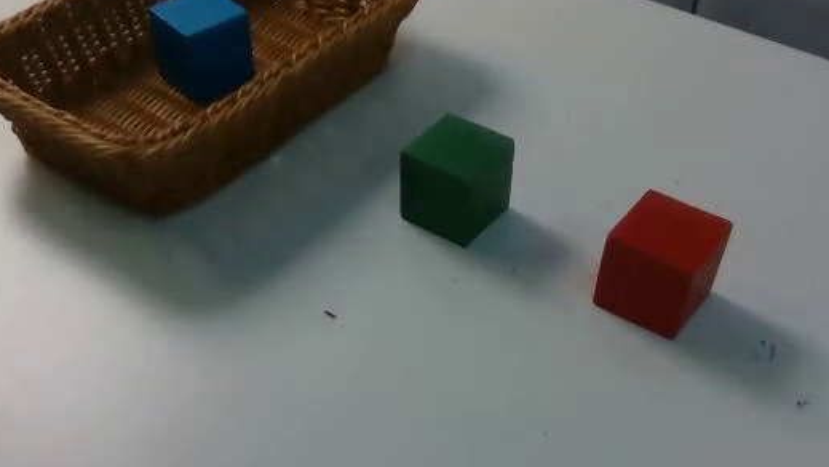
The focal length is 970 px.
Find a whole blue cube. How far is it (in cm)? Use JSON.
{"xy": [198, 27], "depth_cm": 64.3}
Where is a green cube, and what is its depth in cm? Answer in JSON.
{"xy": [459, 165], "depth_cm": 55.7}
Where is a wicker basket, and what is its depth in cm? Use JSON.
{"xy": [64, 69], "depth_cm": 68.4}
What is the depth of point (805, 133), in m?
0.66
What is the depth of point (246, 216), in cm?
61.4
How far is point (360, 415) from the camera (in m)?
0.50
